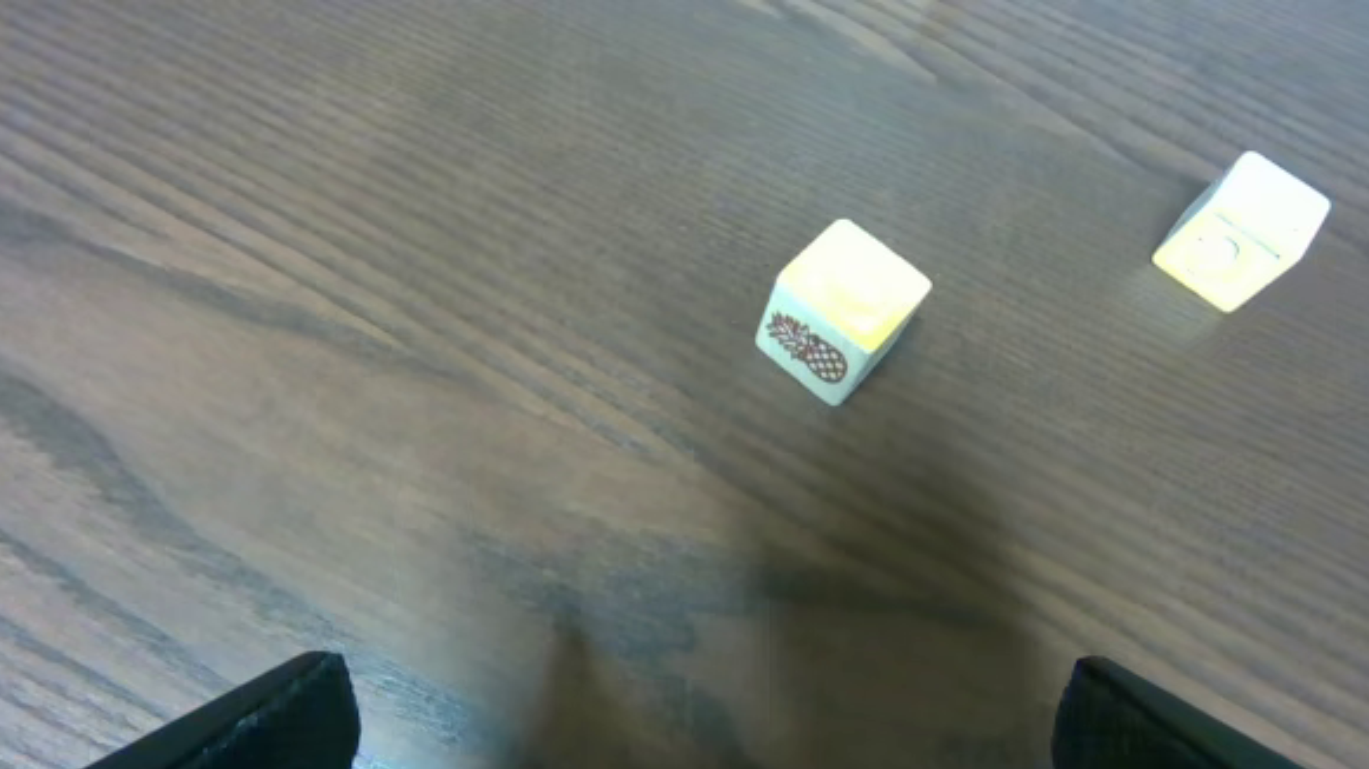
Q: Determine the physical width of the pale cream cube near (1242, 229). I need it in cm. Roughly is fine.
A: Roughly 3 cm.
Q: Who's farther from the camera here, the yellow cube near (843, 307) or the pale cream cube near (1242, 229)?
A: Looks like the pale cream cube.
